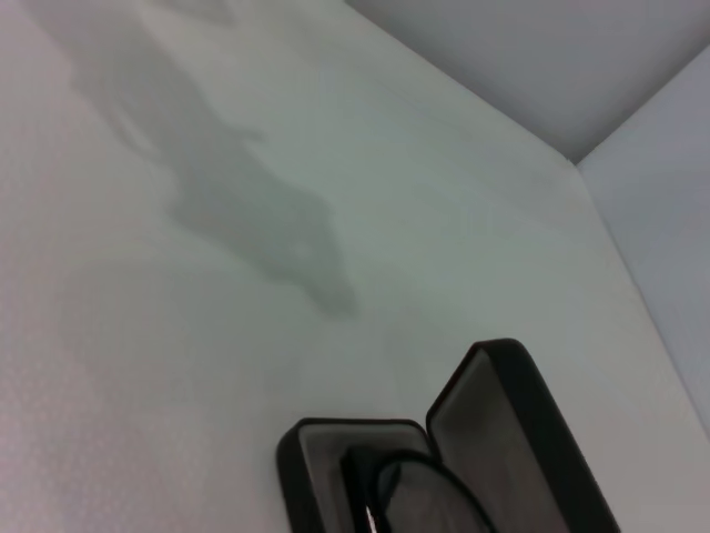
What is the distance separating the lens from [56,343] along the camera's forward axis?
0.222 metres

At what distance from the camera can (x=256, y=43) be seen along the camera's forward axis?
16.93 inches

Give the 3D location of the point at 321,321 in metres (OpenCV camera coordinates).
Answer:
(-0.019, 0.025, 0.310)

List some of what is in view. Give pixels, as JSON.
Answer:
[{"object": "glasses", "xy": [427, 493]}, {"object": "open case", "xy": [506, 434]}]

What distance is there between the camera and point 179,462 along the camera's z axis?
0.738 ft

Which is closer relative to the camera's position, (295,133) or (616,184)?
(295,133)

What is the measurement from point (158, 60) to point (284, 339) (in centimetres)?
16.6

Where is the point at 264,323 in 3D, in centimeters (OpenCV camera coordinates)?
(-4.2, 2.4, 28.6)

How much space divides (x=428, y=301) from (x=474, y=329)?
0.119 ft

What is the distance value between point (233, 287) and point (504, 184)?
33.0cm

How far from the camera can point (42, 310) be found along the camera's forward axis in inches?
8.90

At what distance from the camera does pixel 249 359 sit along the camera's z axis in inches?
10.61

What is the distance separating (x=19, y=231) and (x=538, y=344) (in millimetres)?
310

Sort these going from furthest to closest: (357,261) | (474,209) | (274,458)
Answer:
1. (474,209)
2. (357,261)
3. (274,458)

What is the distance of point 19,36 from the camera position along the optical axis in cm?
29.5

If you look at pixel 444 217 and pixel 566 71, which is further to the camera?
pixel 566 71

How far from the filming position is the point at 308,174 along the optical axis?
0.377 m

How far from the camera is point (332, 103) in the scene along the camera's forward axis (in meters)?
0.447
